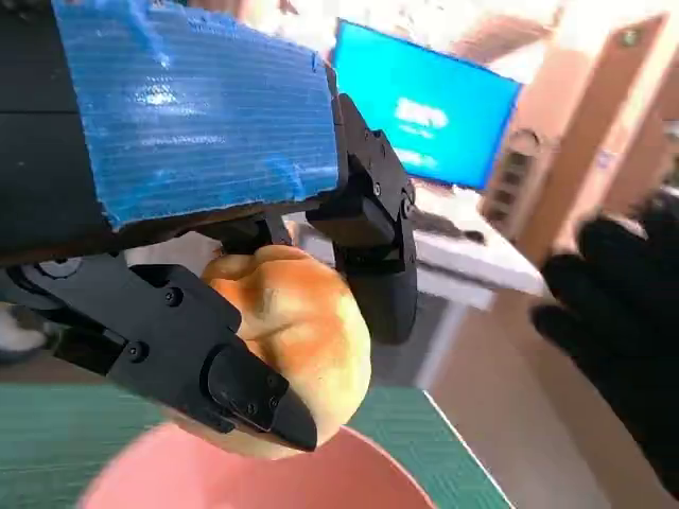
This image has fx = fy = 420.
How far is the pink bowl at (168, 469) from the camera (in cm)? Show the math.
Actual span ≈ 17.8 cm
Edge pixels: (107, 466), (399, 466)
Span in the image = 399 - 107 = 292 px
Distance = focal length · actual span / span in the image = 420 · 17.8 / 292 = 25.6 cm
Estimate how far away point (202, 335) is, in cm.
9.9
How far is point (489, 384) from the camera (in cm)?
206.4
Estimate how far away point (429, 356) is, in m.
1.41
